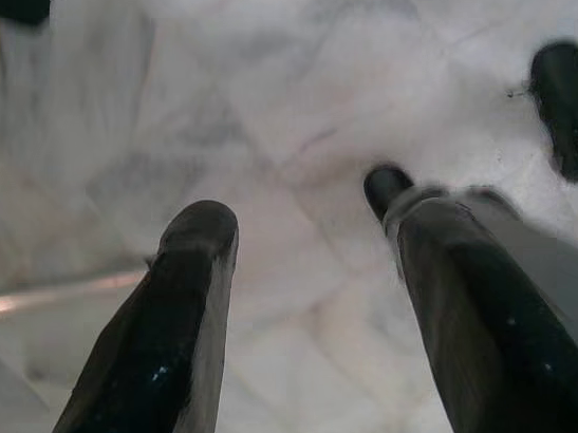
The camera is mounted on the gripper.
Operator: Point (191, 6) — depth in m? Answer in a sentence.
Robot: The camera is 0.561 metres from point (191, 6).
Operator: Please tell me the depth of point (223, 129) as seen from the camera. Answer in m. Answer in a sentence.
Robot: Its depth is about 0.597 metres.
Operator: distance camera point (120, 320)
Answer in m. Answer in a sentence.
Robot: I'd estimate 0.062 metres.
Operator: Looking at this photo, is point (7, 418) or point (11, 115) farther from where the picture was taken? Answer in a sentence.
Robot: It's point (7, 418).
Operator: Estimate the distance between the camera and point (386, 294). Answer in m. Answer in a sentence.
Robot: The camera is 0.627 metres from point (386, 294).
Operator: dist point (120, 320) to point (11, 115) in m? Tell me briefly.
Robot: Just about 0.727 metres.
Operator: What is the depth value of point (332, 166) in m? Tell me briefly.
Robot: About 0.590 metres.
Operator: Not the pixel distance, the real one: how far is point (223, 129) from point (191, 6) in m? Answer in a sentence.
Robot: They're about 0.168 metres apart.
